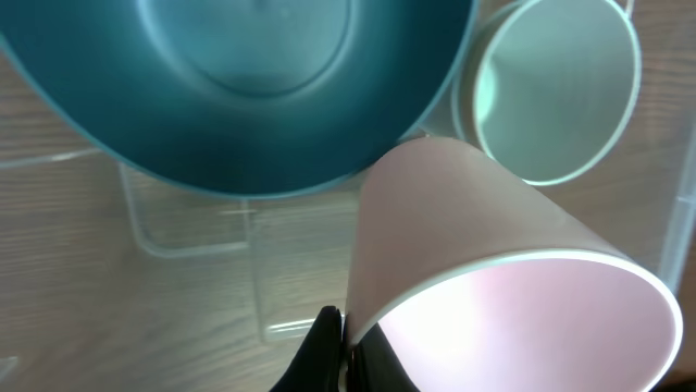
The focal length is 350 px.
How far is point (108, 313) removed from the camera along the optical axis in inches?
9.44

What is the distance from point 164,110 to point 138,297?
14.7cm

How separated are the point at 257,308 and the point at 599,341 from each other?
21.8 cm

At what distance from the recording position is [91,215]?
0.22 meters

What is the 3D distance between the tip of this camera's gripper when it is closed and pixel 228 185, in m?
0.08

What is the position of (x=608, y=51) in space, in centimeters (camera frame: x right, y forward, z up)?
(12.0, 16.1, 6.7)

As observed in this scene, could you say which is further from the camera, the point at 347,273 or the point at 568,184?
the point at 568,184

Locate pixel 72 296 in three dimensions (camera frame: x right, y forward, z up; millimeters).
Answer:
(-183, 231, -66)

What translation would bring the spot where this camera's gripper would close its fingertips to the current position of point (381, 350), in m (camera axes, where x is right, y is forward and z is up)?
(0.007, -0.026, 0.004)

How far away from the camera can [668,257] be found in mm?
346

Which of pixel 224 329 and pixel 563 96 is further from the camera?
pixel 224 329

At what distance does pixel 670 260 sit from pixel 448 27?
0.37 meters

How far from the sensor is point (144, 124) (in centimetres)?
14.8

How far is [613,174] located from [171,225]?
13.92 inches

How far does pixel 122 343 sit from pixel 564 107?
32.0 cm

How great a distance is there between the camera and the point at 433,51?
154 mm

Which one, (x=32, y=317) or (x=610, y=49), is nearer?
(x=610, y=49)

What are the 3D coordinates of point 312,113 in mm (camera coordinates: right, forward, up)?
(-20, 196, 46)

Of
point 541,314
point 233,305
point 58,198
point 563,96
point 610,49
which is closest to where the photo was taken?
point 541,314

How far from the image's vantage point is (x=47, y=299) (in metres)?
0.23

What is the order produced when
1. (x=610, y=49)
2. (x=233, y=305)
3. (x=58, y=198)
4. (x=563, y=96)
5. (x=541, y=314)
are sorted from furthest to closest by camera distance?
(x=233, y=305) > (x=58, y=198) > (x=563, y=96) > (x=610, y=49) > (x=541, y=314)

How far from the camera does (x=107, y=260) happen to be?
0.752 feet

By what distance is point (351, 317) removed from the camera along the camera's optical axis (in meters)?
0.08

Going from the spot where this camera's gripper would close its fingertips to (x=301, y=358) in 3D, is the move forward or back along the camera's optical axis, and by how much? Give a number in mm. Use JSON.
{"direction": "back", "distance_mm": 29}

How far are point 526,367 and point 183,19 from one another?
0.22 m

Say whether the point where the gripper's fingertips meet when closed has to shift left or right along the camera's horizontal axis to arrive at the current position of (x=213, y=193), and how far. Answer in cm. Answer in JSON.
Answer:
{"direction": "left", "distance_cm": 5.1}

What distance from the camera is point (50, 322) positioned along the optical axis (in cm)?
23.3
